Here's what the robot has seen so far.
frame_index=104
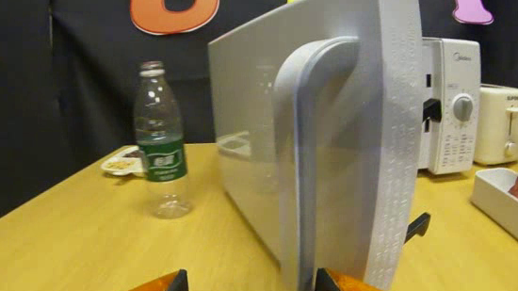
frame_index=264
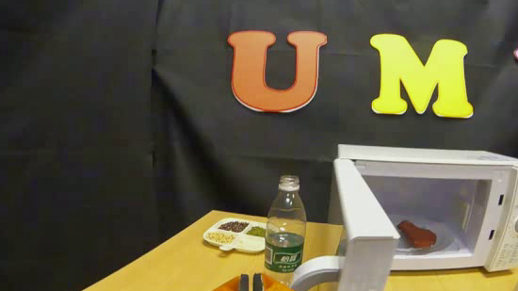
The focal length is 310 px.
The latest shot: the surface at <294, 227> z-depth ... 421 millimeters.
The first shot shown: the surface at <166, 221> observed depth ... 359 millimeters.
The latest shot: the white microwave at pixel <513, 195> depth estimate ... 384 millimeters.
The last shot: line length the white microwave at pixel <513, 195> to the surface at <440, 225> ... 231 millimeters.
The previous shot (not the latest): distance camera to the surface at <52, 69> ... 749 millimeters.
